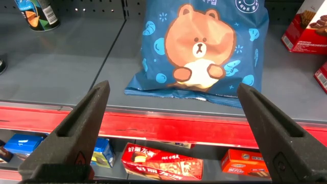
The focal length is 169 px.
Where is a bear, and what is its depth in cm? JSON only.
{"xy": [204, 46], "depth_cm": 17.4}
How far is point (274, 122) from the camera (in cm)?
8.3
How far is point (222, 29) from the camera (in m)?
0.17
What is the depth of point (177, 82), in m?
0.20
